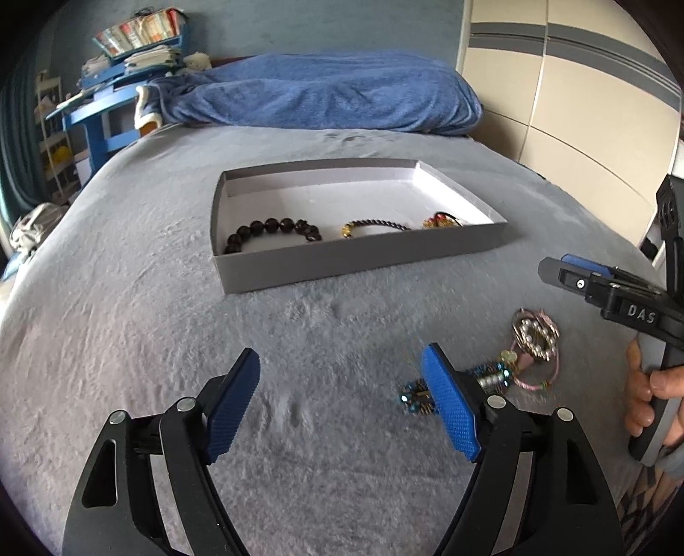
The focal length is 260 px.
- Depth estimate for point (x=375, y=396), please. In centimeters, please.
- 13.9 centimeters
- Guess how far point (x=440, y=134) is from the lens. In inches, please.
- 35.7 inches
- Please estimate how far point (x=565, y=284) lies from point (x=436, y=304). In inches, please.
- 4.1 inches
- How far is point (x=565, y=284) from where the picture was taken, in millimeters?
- 137 millimeters
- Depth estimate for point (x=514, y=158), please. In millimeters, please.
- 1244 millimeters
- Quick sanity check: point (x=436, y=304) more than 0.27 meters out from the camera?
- No
